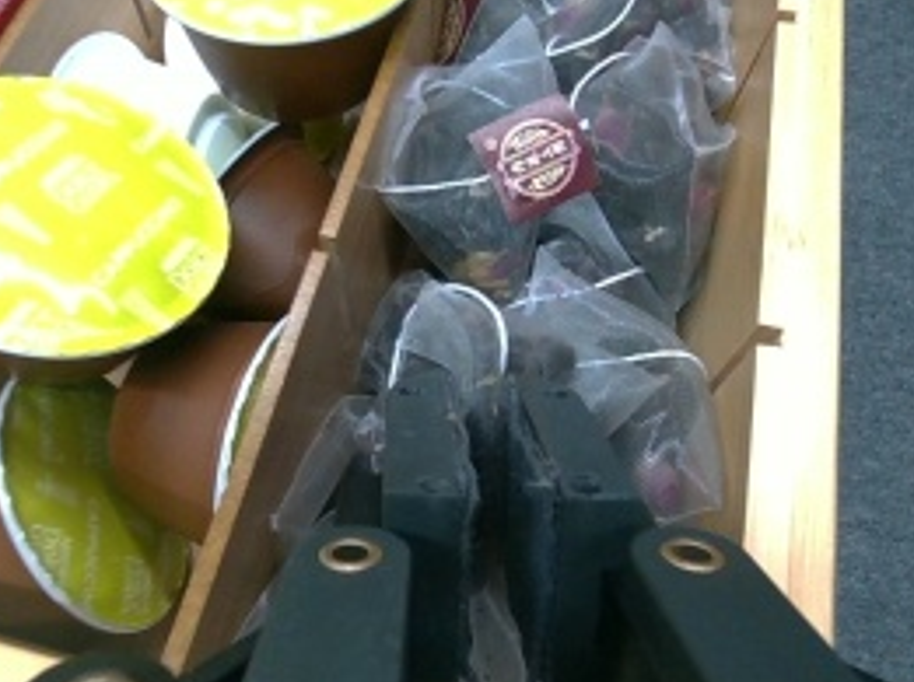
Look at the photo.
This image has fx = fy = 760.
### What length does the tea bag located at (660, 138) have, in cm? A rough figure will do. Don't use digits.
four centimetres

### I need the width of the tea bag located at (660, 138). I need it in cm. A rough figure will do. Don't use digits.
three centimetres

